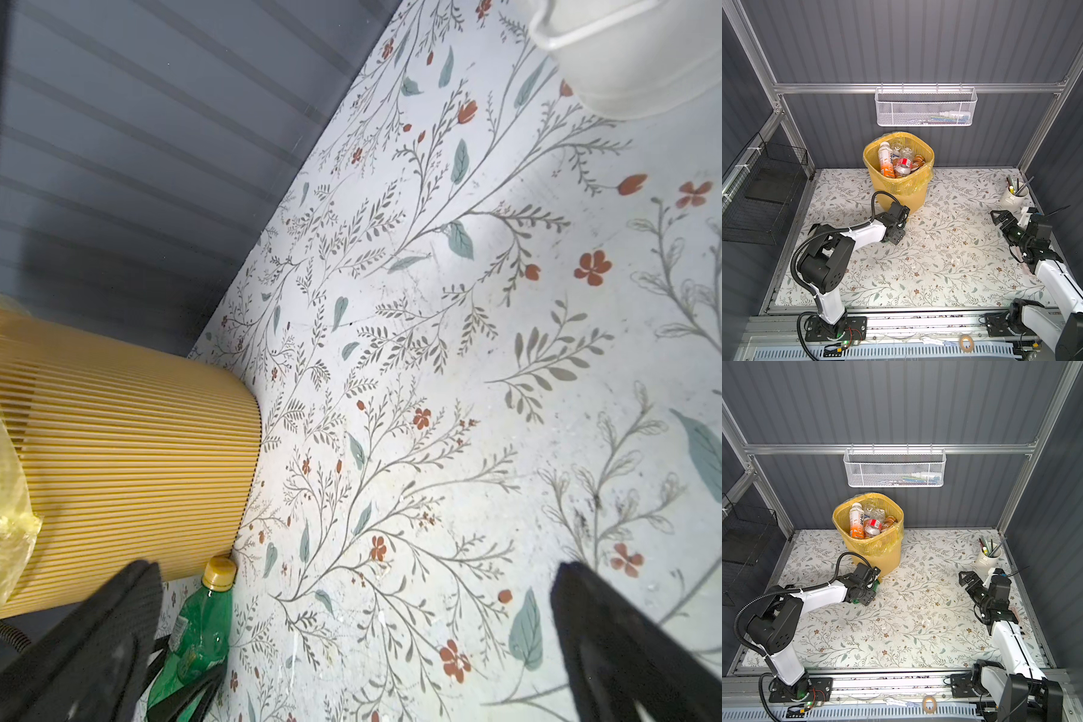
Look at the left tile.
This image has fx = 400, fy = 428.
- what in-plane offset gets the end effector aligned with the green bottle at 199,624 in the wrist cam view
No need to be exact.
- 16 centimetres to the left and 33 centimetres down, roughly.
- Before grasping the bin at 81,448, does the gripper need to go left?
- yes
- Say the depth of the green bottle at 199,624. No need to be exact.
- I'd say 41 centimetres.
- What's the distance from my viewpoint to the bin at 81,448? No need to be exact.
- Somewhere near 32 centimetres.
